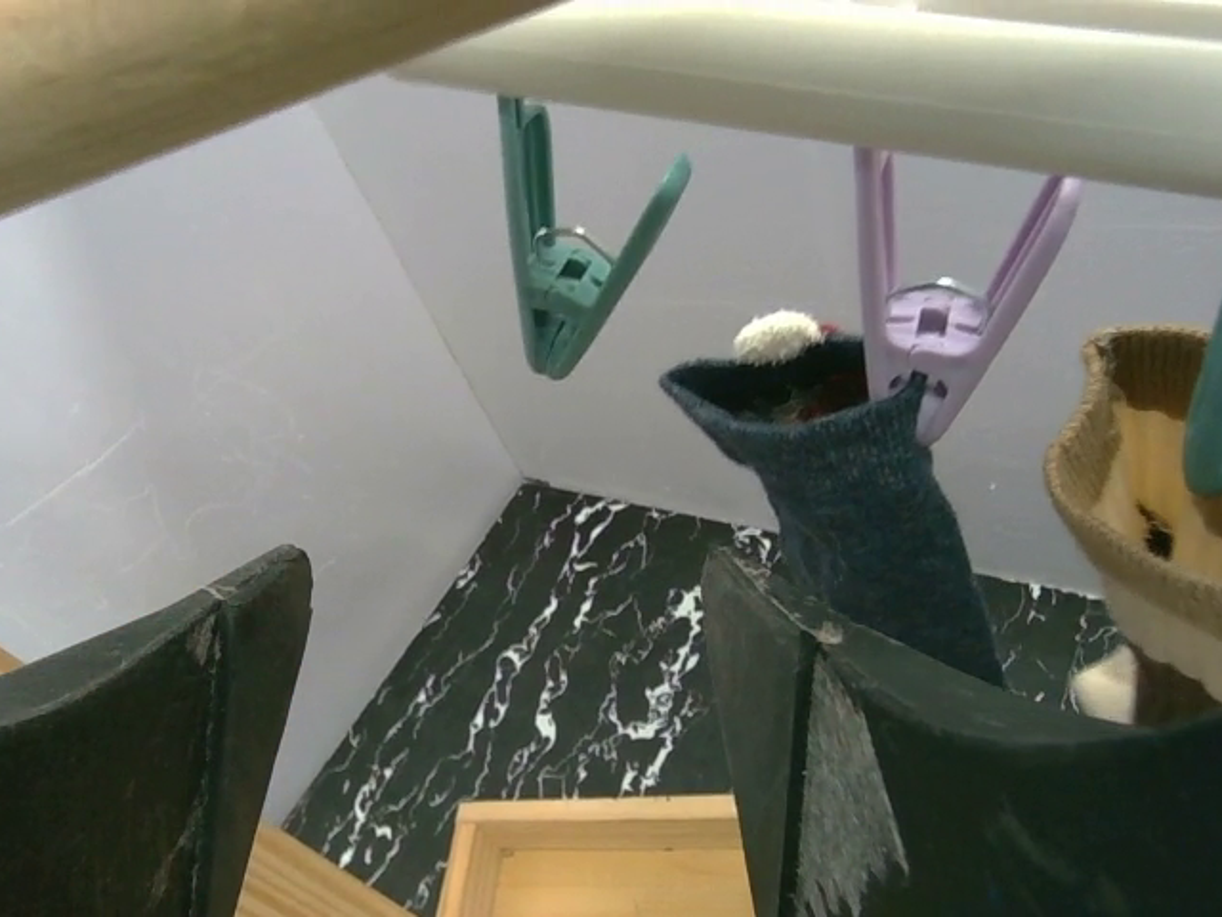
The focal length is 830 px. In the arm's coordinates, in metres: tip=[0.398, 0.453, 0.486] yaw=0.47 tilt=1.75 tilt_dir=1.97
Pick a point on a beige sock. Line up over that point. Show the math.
Beige sock: pixel (1200, 610)
Going straight down, the gripper lands: below the picture
Offset right in the picture ≈ 0.109 m
Offset up in the picture ≈ -0.016 m, ignoring height (the point only appears above the landing spot because of the viewpoint)
Picture right, in the arm's axes = (cos(yaw), sin(yaw)) = (cos(0.47), sin(0.47)) = (0.892, 0.453)
Picture up, in the arm's axes = (-sin(yaw), cos(yaw)) = (-0.453, 0.892)
Move = offset right * picture right + offset up * picture up = 0.109 * (0.892, 0.453) + (-0.016) * (-0.453, 0.892) = (0.104, 0.035) m
Target = tip + move = (0.398, 0.453) + (0.104, 0.035) = (0.502, 0.488) m
Distance to move = sqrt(0.104^2 + 0.035^2) = 0.110 m
Lined up to begin with (within 0.02 m)? 0.110 >= 0.02, so no
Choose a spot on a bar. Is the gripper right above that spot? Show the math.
Bar: pixel (1215, 119)
Going straight down, the gripper lands: below the picture
Offset right in the picture ≈ 0.112 m
Offset up in the picture ≈ -0.003 m
Picture right, in the arm's axes = (cos(yaw), sin(yaw)) = (cos(0.47), sin(0.47)) = (0.892, 0.453)
Picture up, in the arm's axes = (-sin(yaw), cos(yaw)) = (-0.453, 0.892)
Move = offset right * picture right + offset up * picture up = 0.112 * (0.892, 0.453) + (-0.003) * (-0.453, 0.892) = (0.101, 0.048) m
Target = tip + move = (0.398, 0.453) + (0.101, 0.048) = (0.499, 0.501) m
Distance to move = sqrt(0.101^2 + 0.048^2) = 0.112 m
Lined up (within 0.02 m)? 0.112 >= 0.02, so no
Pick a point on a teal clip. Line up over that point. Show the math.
Teal clip: pixel (575, 277)
Going straight down, the gripper lands: below the picture
Offset right in the picture ≈ 0.026 m
Offset up in the picture ≈ 0.051 m
Picture right, in the arm's axes = (cos(yaw), sin(yaw)) = (cos(0.47), sin(0.47)) = (0.892, 0.453)
Picture up, in the arm's axes = (-sin(yaw), cos(yaw)) = (-0.453, 0.892)
Move = offset right * picture right + offset up * picture up = 0.026 * (0.892, 0.453) + 0.051 * (-0.453, 0.892) = (0.000, 0.057) m
Target = tip + move = (0.398, 0.453) + (0.000, 0.057) = (0.398, 0.510) m
Distance to move = sqrt(0.000^2 + 0.057^2) = 0.057 m
Lined up to begin with (within 0.02 m)? 0.057 >= 0.02, so no
